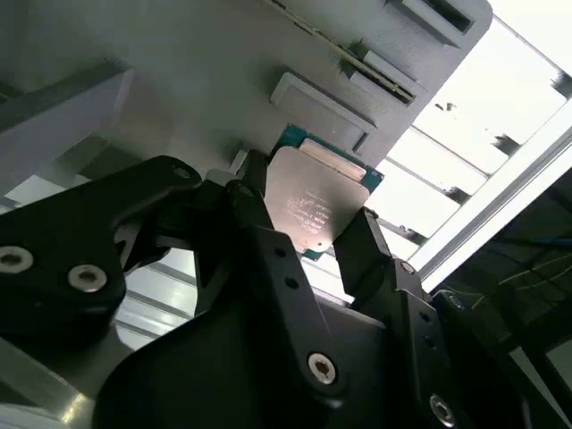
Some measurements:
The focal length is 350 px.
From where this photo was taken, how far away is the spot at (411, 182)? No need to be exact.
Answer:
roughly 0.22 metres
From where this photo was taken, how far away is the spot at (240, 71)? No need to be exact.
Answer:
roughly 0.18 metres
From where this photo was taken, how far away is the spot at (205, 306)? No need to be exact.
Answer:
roughly 0.09 metres
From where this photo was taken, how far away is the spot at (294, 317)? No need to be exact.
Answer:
roughly 0.07 metres
